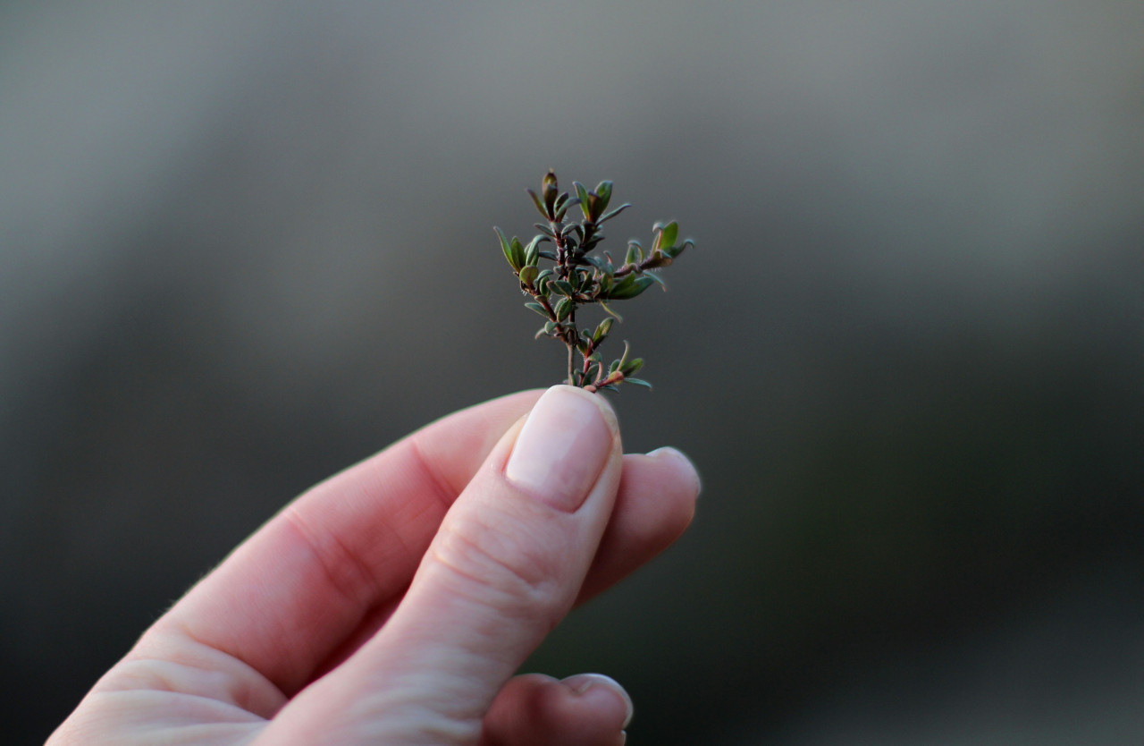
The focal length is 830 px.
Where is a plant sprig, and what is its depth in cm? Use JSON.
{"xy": [584, 275], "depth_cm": 12.3}
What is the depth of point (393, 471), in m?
0.161
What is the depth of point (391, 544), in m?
0.161
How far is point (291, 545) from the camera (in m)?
0.153
